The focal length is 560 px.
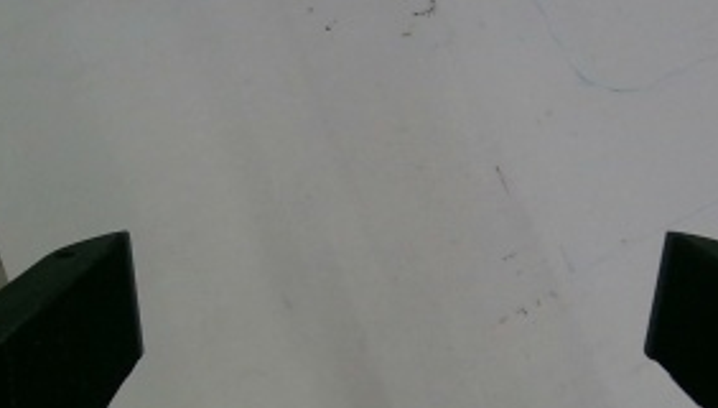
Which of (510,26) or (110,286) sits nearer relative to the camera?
(110,286)

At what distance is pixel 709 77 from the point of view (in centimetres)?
30.9

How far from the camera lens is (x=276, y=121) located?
275 mm

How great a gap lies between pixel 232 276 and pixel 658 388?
0.22 m

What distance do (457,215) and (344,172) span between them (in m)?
0.06

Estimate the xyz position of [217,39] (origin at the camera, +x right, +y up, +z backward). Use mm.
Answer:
(-72, 83, -279)

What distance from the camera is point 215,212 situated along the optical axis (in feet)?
0.86

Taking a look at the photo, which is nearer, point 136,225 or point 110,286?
point 110,286

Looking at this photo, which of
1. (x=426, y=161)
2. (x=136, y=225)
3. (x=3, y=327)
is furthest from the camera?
(x=426, y=161)

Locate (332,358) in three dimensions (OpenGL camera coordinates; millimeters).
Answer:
(-13, -73, -258)

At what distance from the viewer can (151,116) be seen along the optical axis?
0.27m

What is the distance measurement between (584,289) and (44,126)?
0.28 m

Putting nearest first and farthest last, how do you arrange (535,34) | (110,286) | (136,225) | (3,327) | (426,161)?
1. (3,327)
2. (110,286)
3. (136,225)
4. (426,161)
5. (535,34)

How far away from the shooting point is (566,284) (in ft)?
0.91

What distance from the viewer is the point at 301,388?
254 mm

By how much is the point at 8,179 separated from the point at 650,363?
32.4 cm

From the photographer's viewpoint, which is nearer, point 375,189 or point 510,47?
point 375,189

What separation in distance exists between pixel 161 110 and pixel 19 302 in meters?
0.21

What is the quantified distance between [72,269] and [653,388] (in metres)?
0.28

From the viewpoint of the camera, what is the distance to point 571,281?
27.9 centimetres

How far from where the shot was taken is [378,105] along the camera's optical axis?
0.28 meters

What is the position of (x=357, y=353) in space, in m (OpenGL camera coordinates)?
(-0.001, -0.070, -0.260)

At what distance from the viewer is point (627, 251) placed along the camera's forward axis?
0.28 metres
